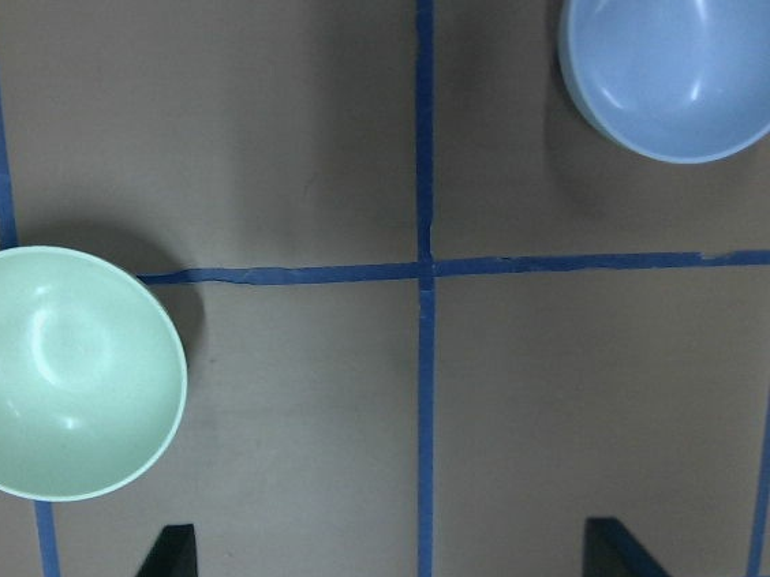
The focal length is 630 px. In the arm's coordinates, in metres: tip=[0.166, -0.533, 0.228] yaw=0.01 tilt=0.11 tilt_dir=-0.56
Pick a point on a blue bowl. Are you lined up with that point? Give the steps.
Blue bowl: at (665, 56)
Going straight down, the gripper lands at: (324, 337)
Gap right in the picture ≈ 0.200 m
Gap up in the picture ≈ 0.159 m
Picture right, in the arm's axes = (cos(yaw), sin(yaw)) = (cos(0.01), sin(0.01)) = (1.000, 0.010)
Picture up, in the arm's axes = (-sin(yaw), cos(yaw)) = (-0.010, 1.000)
Move = gap right * picture right + gap up * picture up = 0.200 * (1.000, 0.010) + 0.159 * (-0.010, 1.000) = (0.198, 0.161) m
Goal = tip + move = (0.166, -0.533) + (0.198, 0.161) = (0.364, -0.372) m
Distance to move = sqrt(0.198^2 + 0.161^2) = 0.255 m
Lined up (within 0.02 m)? 0.255 >= 0.02, so no
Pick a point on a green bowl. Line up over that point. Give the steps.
Green bowl: at (49, 367)
Going straight down, the gripper lands at: (324, 337)
Gap right in the picture ≈ -0.161 m
Gap up in the picture ≈ -0.008 m
Picture right, in the arm's axes = (cos(yaw), sin(yaw)) = (cos(0.01), sin(0.01)) = (1.000, 0.010)
Picture up, in the arm's axes = (-sin(yaw), cos(yaw)) = (-0.010, 1.000)
Move = gap right * picture right + gap up * picture up = -0.161 * (1.000, 0.010) + (-0.008) * (-0.010, 1.000) = (-0.161, -0.010) m
Goal = tip + move = (0.166, -0.533) + (-0.161, -0.010) = (0.005, -0.543) m
Distance to move = sqrt((-0.161)^2 + (-0.010)^2) = 0.161 m
Lined up before the move (within 0.02 m)? 0.161 >= 0.02, so no
